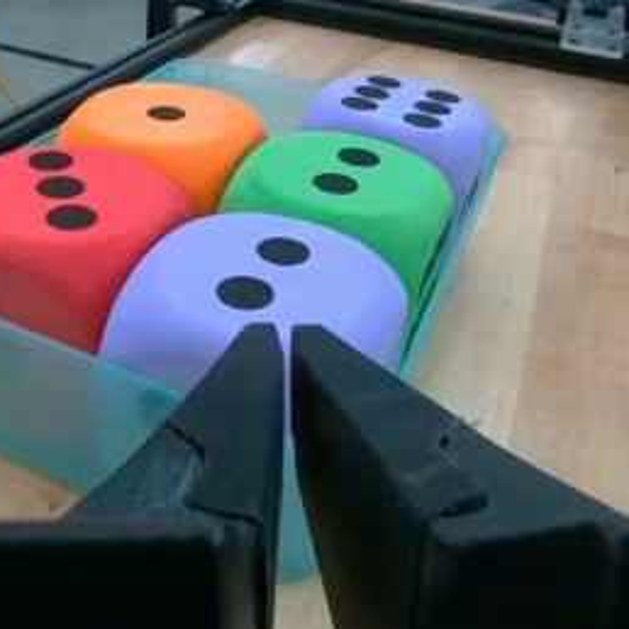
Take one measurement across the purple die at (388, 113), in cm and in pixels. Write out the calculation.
True size ≈ 7.9 cm
Edges: (329, 83), (481, 161)
Apparent size = sqrt((481 - 329)^2 + (161 - 83)^2) = 171 px
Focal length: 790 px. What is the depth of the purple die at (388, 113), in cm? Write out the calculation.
Distance = focal length * true size / apparent size = 790 * 7.9 / 171 = 36.5 cm
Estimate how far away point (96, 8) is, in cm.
380.4
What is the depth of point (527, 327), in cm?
36.2
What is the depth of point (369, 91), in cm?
37.6
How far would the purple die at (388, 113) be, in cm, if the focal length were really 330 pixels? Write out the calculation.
Distance = focal length * true size / apparent size = 330 * 7.9 / 171 = 15.2 cm
